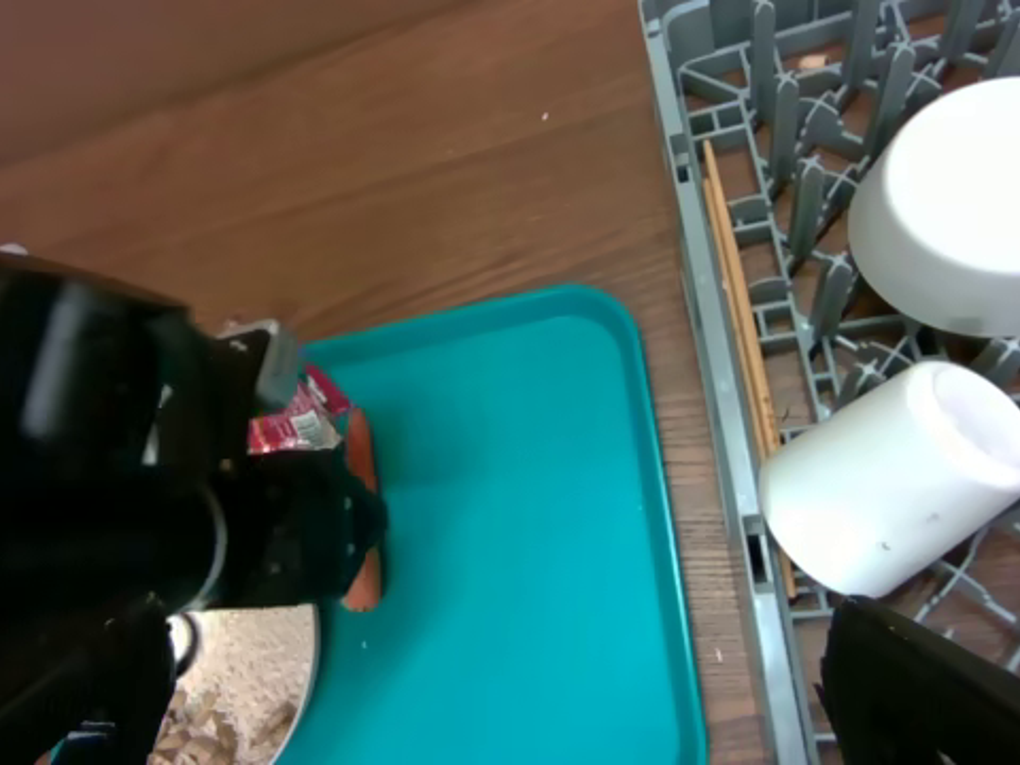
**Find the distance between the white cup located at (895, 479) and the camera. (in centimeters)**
The range from the camera to the white cup located at (895, 479) is 25.2 cm.

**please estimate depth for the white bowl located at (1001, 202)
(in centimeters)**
Relative to the camera, the white bowl located at (1001, 202) sits at a depth of 28.3 cm.

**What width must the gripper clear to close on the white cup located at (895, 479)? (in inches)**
The white cup located at (895, 479) is approximately 2.6 in in width.

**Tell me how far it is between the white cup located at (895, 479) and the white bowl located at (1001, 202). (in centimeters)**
The white cup located at (895, 479) and the white bowl located at (1001, 202) sit about 13.0 cm from each other.

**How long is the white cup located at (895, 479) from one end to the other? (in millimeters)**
A ruler laid along the white cup located at (895, 479) would read about 101 mm.

